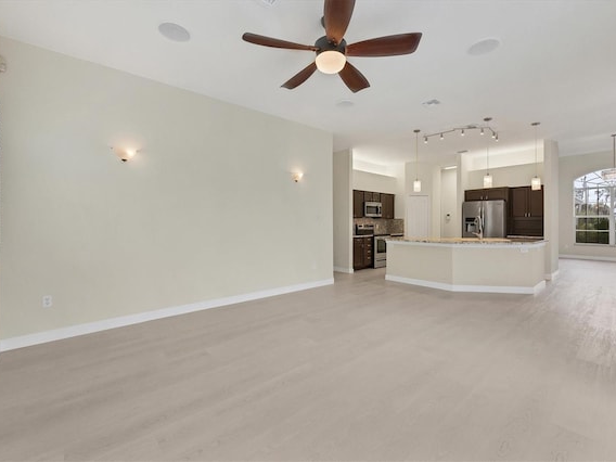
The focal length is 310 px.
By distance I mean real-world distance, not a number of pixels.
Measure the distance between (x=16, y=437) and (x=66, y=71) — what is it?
3479 millimetres

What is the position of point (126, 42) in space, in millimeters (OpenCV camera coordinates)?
(-1847, -1916, 3223)

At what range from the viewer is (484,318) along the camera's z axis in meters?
3.93

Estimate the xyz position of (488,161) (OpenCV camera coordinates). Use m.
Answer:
(5.30, -2.05, 9.02)

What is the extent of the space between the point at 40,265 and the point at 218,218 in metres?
2.04

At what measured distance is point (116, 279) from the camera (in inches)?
149

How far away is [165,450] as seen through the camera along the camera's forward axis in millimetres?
1741

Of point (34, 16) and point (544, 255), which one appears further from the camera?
point (544, 255)

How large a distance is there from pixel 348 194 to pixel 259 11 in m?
4.95

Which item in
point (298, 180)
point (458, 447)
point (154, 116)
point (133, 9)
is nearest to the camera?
point (458, 447)

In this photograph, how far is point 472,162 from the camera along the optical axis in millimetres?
9138

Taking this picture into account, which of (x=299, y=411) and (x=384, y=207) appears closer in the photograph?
(x=299, y=411)

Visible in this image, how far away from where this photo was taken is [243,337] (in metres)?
3.39

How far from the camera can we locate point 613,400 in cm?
211

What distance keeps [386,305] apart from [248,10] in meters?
3.92

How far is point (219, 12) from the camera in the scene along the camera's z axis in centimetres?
272

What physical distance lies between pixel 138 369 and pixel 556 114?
22.8ft

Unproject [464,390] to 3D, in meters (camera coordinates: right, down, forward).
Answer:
(1.16, 1.18, 2.27)

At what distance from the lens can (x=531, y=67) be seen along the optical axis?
359cm

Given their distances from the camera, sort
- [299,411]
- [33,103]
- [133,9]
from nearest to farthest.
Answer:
[299,411], [133,9], [33,103]

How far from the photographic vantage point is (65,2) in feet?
8.75

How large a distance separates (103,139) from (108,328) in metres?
2.20

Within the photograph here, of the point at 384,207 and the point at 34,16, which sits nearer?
the point at 34,16
